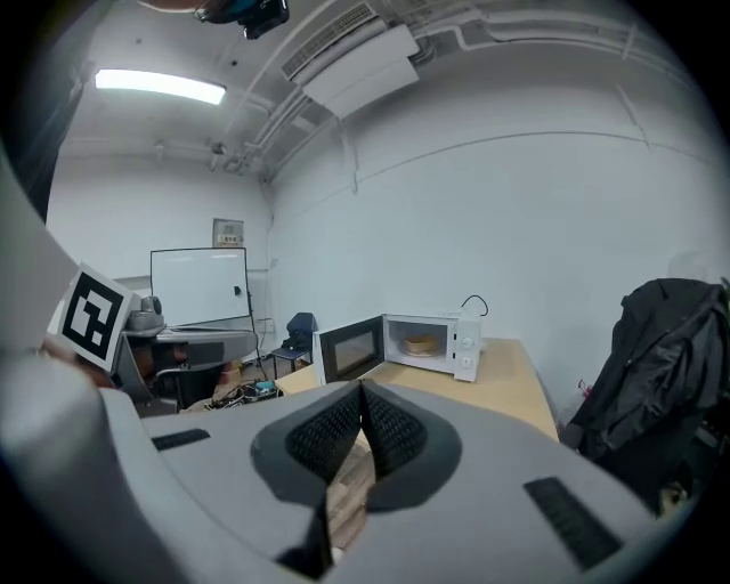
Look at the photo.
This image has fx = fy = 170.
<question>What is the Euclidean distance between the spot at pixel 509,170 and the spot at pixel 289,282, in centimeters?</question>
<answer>About 246.3 cm.</answer>
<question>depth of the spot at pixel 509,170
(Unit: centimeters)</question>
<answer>About 77.5 cm.</answer>
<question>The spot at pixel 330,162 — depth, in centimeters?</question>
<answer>About 163.0 cm.</answer>
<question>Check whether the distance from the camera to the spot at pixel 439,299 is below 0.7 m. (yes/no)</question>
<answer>No.</answer>
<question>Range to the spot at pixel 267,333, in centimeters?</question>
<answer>About 235.4 cm.</answer>
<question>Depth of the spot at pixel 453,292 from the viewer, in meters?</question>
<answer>About 1.073 m.</answer>
